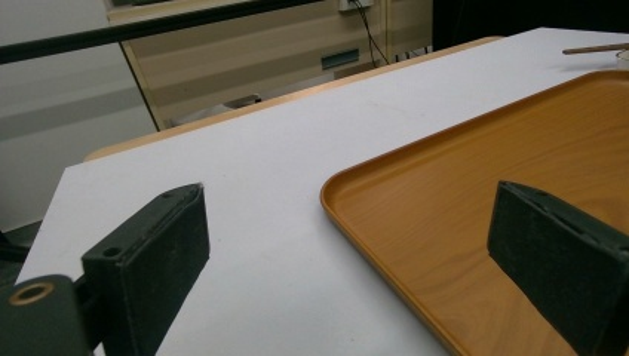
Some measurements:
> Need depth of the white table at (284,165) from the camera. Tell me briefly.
Along the camera's viewing axis, the white table at (284,165) is 299 mm out.
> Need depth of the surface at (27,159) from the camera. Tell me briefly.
Along the camera's viewing axis, the surface at (27,159) is 1123 mm out.
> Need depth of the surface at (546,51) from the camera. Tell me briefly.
Along the camera's viewing axis, the surface at (546,51) is 479 mm out.
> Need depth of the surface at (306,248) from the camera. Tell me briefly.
Along the camera's viewing axis, the surface at (306,248) is 205 mm out.
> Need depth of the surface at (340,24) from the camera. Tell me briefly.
Along the camera's viewing axis, the surface at (340,24) is 1442 mm out.
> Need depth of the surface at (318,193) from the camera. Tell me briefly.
Along the camera's viewing axis, the surface at (318,193) is 254 mm out.
